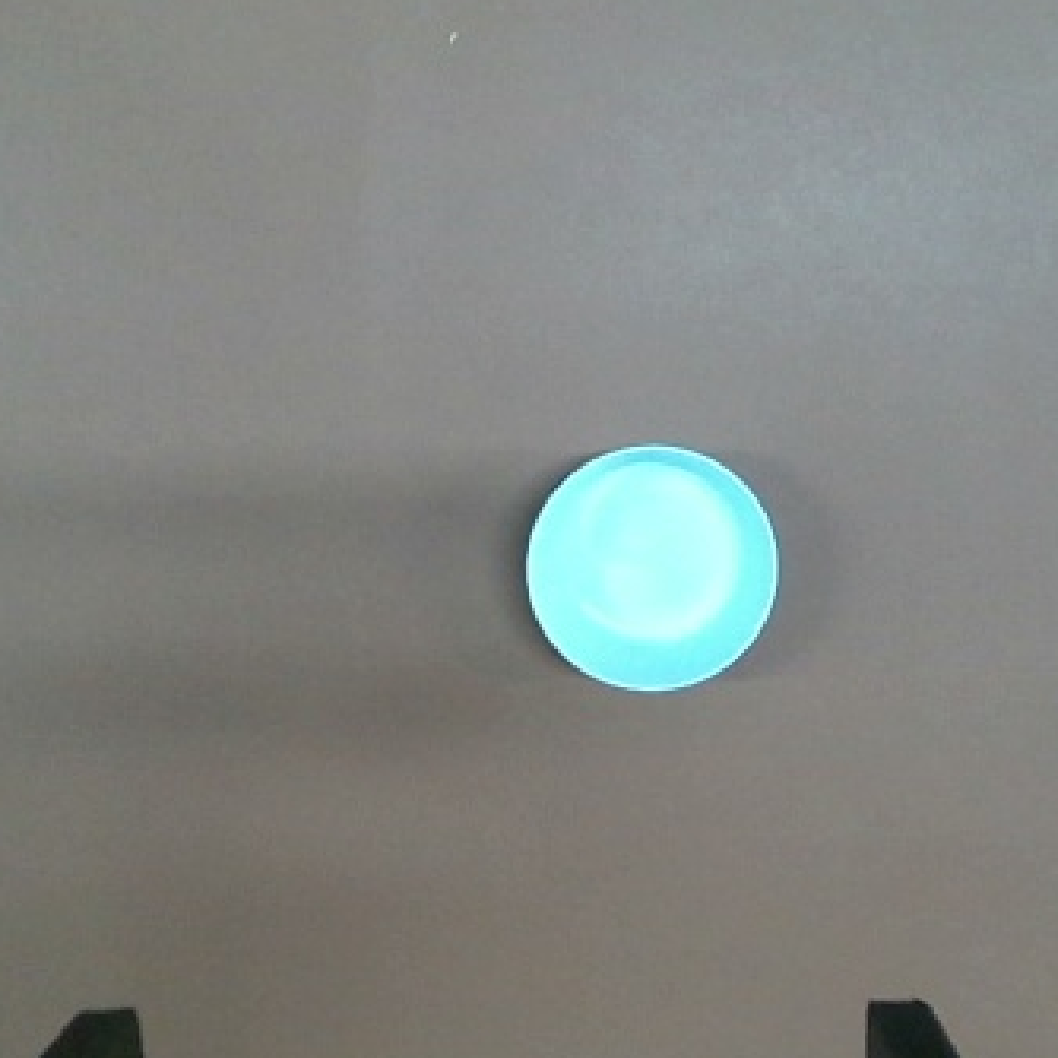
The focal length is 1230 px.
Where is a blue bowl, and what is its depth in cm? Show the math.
Pixel: (654, 543)
Edges: (527, 568), (777, 568)
Size in pixels = 777 - 527 = 250 px
Real size ~ 12.3 cm
Depth = focal length * real size / size in pixels = 1230 * 12.3 / 250 = 60.5 cm
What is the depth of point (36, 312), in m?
0.62
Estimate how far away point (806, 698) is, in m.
0.64
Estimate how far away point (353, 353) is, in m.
0.61
